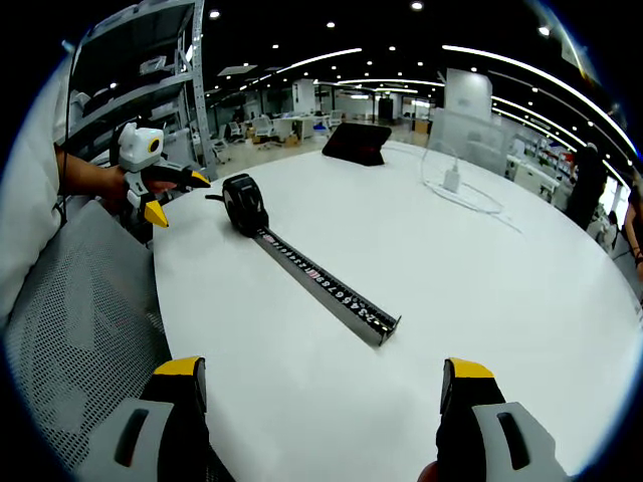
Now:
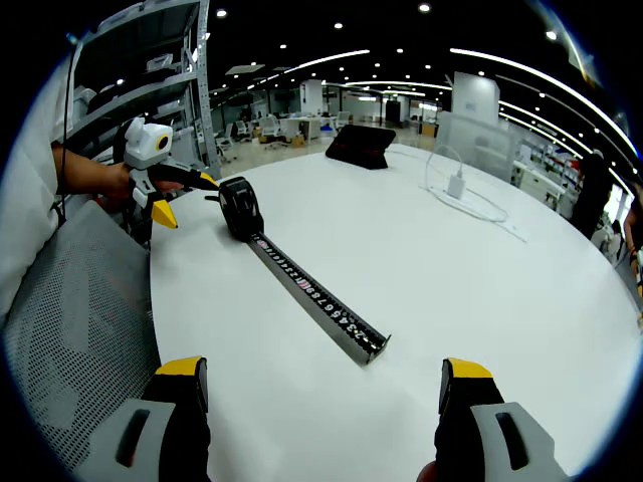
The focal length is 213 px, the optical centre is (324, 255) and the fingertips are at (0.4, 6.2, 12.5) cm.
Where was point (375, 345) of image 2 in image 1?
[386, 327]
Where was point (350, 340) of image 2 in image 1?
[362, 324]
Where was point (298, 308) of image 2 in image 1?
[308, 297]
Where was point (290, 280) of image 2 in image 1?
[300, 271]
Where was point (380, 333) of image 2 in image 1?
[390, 316]
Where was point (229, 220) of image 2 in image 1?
[234, 216]
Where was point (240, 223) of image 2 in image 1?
[245, 219]
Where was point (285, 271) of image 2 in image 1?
[294, 263]
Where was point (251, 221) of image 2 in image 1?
[256, 216]
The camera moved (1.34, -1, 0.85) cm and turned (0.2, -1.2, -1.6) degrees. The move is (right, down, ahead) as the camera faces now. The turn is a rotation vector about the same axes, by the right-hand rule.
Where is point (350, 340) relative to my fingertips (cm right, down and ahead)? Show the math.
Match in image 1: (362, 324)
Lens distortion: small
With the camera's turn undone = (362, 324) rotated by (-0.2, 1.2, 1.6) degrees = (365, 326)
Parallax in x = 365 − 350 = 15 px
Pixels from centre = 365 − 324 = 41 px
Depth = (focal length × move right − pixels from centre × move ahead) ÷ parallax = (213 × 1.34 − 41 × 0.85) ÷ 15 = (285.42 − 34.85) ÷ 15 = 250.57 ÷ 15 = 16.7 cm
Right of the camera ≈ 2.1 cm
Down from the camera ≈ 7.1 cm
Offset = (right, down, depth) − fingertips = (2.1, 7.1, 16.7) − (0.4, 6.2, 12.5) = (1.7, 0.9, 4.2) cm
Would closing now pinch that exact spot? no
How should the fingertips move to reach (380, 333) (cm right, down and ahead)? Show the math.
Match in image 1: (390, 316)
Lens distortion: too large to triangulate
Depth by eye ≈ 17.0 cm
Right of the camera ≈ 4.8 cm
Down from the camera ≈ 6.7 cm
Offset = (right, down, depth) − fingertips = (4.8, 6.7, 17.0) − (0.4, 6.2, 12.5) = (4.4, 0.5, 4.5) cm
Would closing now pinch that exact spot? no
